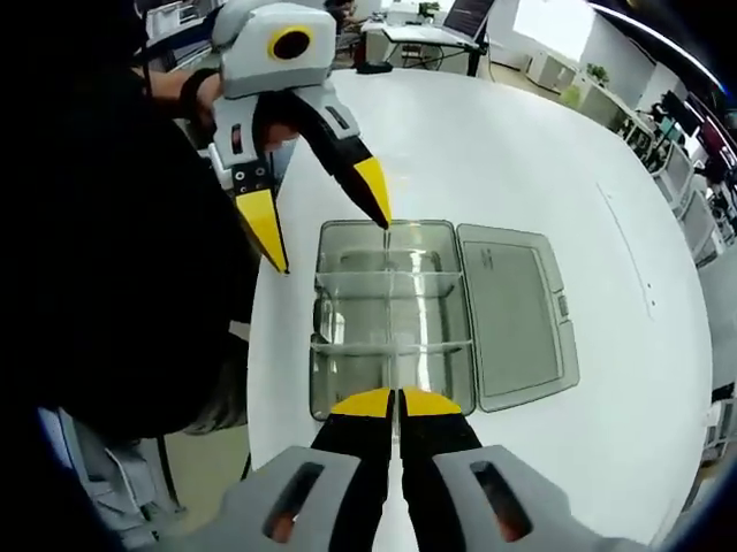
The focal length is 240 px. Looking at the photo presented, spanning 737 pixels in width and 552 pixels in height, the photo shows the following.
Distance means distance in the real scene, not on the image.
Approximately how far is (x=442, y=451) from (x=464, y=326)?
0.134 meters

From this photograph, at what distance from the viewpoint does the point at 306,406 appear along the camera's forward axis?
185mm

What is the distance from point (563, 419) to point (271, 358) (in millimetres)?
306

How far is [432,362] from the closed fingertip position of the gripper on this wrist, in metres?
0.084

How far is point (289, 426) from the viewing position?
17.6 centimetres

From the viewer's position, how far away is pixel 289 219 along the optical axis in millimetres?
265

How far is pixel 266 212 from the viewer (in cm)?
11.4

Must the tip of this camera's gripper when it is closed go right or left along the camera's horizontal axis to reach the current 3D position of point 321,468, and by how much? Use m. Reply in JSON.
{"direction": "left", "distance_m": 0.028}

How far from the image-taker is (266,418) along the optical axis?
177 millimetres

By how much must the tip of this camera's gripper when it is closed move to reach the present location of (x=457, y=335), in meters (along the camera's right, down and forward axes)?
(0.049, -0.010, 0.069)

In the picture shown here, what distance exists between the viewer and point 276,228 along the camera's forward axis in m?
0.118

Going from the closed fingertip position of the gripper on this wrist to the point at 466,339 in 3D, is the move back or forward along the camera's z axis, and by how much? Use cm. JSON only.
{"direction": "forward", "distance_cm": 5.2}

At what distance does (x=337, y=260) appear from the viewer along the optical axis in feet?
0.795

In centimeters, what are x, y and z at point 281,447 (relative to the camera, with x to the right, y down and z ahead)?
(-9.4, 15.0, 16.6)

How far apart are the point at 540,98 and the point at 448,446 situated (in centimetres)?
96.6

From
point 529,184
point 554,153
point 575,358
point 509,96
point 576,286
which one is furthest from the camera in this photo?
point 509,96

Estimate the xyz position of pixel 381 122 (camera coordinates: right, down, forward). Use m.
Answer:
(-0.008, -0.275, 0.358)

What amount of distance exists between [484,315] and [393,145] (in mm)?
277

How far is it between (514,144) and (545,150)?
0.084 m

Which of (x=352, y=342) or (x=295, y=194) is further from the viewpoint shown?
(x=295, y=194)

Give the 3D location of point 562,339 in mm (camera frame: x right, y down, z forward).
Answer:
(173, 58, 189)

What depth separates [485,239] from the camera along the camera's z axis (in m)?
0.224

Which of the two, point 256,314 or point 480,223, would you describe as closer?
point 256,314

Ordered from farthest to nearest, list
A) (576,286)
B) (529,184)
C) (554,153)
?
(554,153) → (529,184) → (576,286)

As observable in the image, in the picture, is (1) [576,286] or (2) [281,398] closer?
(2) [281,398]

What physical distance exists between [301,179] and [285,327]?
19.7 cm

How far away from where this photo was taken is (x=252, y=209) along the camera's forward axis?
0.364 feet
